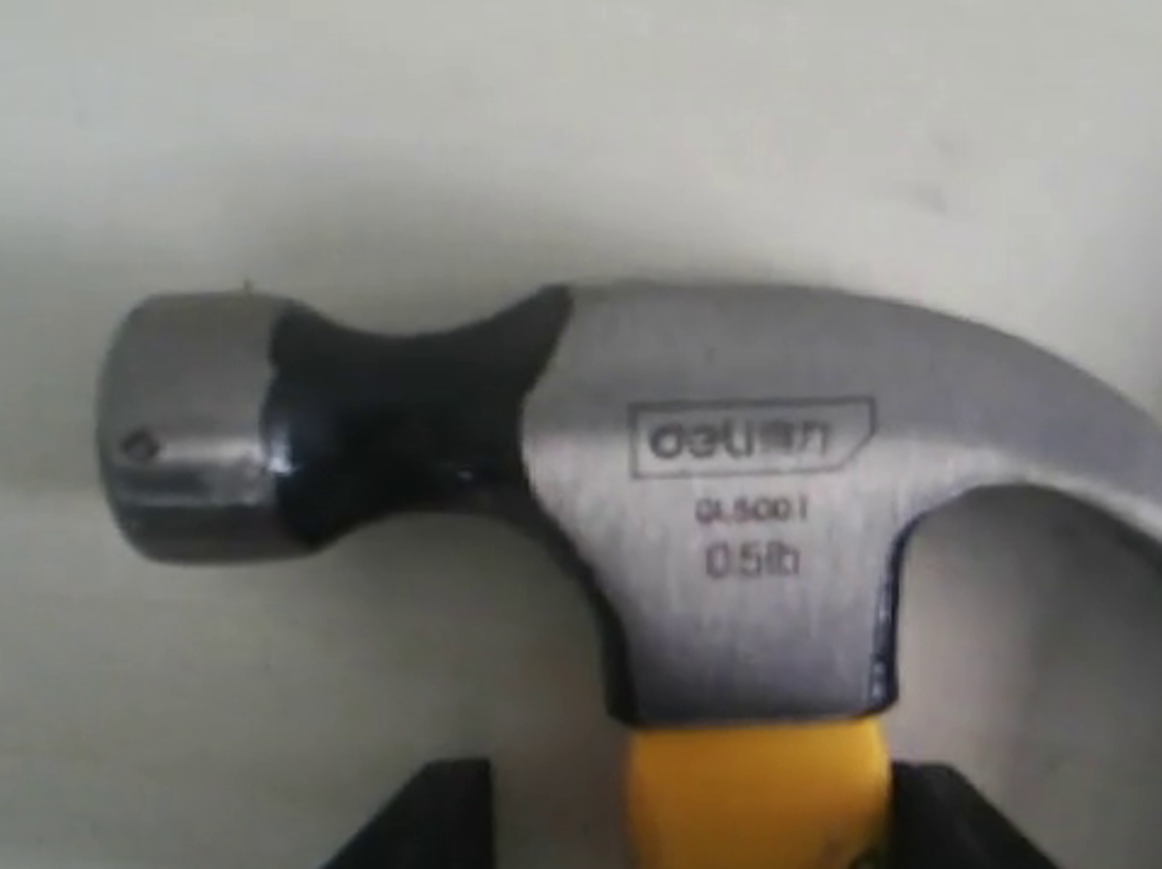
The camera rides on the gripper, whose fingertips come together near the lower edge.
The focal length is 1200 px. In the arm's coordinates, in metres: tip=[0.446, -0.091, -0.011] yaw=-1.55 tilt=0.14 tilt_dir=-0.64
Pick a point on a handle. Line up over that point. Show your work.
Handle: pixel (756, 821)
Where the gripper would land: (702, 849)
Offset right in the image ~ 0.004 m
Offset up in the image ~ 0.008 m
Image right, in the arm's axes = (cos(yaw), sin(yaw)) = (cos(-1.55), sin(-1.55)) = (0.021, -1.000)
Image up, in the arm's axes = (-sin(yaw), cos(yaw)) = (1.000, 0.021)
Move = offset right * image right + offset up * image up = 0.004 * (0.021, -1.000) + 0.008 * (1.000, 0.021) = (0.008, -0.004) m
Target = tip + move = (0.446, -0.091) + (0.008, -0.004) = (0.454, -0.095) m
Distance to move = sqrt(0.008**2 + (-0.004)**2) = 0.009 m
Lined up before the move (within 0.02 m)? 0.009 < 0.02, so yes
